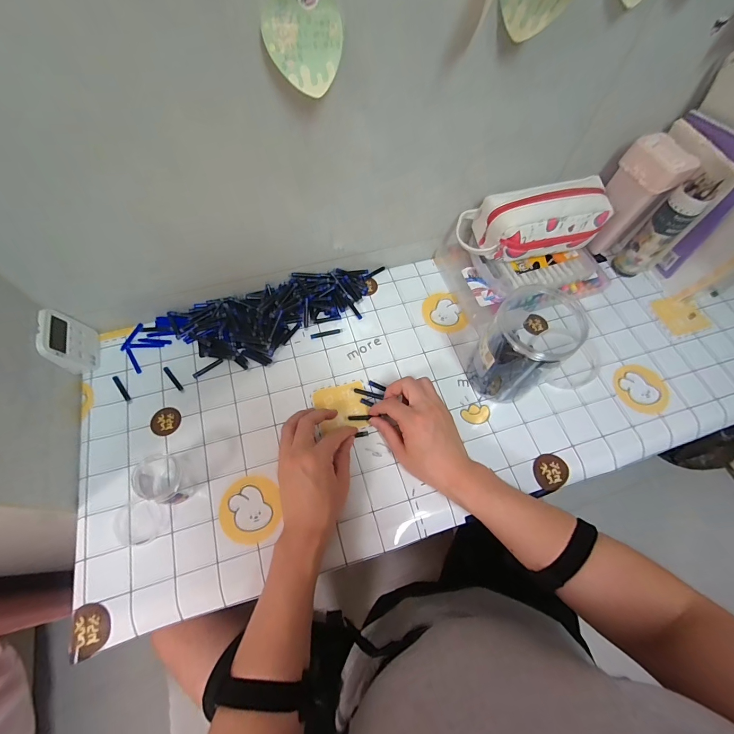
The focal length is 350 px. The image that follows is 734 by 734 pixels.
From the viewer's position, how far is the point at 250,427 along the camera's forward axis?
490 mm

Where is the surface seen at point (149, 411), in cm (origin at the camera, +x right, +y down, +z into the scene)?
(-30.5, 6.3, 49.8)

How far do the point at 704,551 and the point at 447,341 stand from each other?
4.718 feet

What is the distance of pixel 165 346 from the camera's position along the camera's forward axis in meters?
0.547

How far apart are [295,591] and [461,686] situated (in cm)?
16.8

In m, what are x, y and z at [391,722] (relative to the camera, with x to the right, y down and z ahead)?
(0.021, 0.301, 0.301)

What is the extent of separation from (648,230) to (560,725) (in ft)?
2.162

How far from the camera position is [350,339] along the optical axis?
56.5 centimetres

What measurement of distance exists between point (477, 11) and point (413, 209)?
0.235 metres

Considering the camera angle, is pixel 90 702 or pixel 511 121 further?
pixel 90 702

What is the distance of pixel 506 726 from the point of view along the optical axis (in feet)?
0.831

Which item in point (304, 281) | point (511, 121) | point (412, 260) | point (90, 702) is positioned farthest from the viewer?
point (90, 702)

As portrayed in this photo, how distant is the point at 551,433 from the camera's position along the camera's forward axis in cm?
51.2

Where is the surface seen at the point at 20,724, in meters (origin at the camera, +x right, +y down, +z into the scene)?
(-0.699, 0.722, 0.717)

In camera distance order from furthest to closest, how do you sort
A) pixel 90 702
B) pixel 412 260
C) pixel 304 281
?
pixel 90 702, pixel 412 260, pixel 304 281

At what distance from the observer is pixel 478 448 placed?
1.638ft

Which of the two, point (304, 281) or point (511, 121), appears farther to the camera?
point (304, 281)

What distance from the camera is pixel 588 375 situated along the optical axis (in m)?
0.554

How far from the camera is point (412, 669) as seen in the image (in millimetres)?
351

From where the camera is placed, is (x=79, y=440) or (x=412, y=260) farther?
(x=412, y=260)

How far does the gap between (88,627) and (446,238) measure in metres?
0.714

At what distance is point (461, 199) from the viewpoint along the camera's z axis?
56.6 cm

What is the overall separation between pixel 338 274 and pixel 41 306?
415 millimetres
